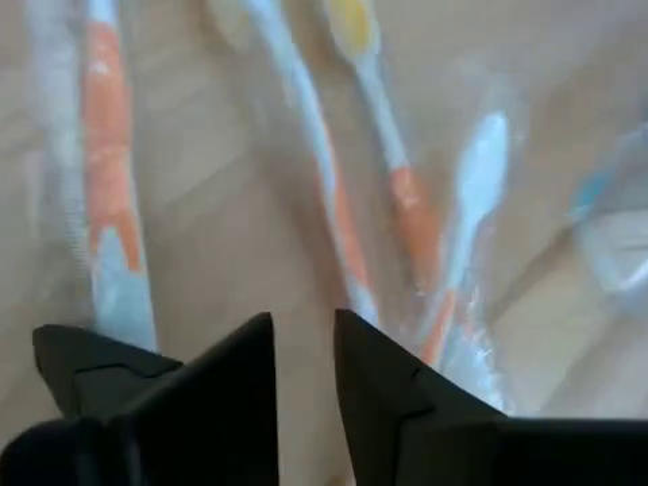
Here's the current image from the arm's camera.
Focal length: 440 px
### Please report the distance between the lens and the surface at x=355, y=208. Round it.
14 cm

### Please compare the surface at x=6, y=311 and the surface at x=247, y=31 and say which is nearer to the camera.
The surface at x=6, y=311

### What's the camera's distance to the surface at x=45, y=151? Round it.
10 cm

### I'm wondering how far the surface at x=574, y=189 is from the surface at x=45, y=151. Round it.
20 cm

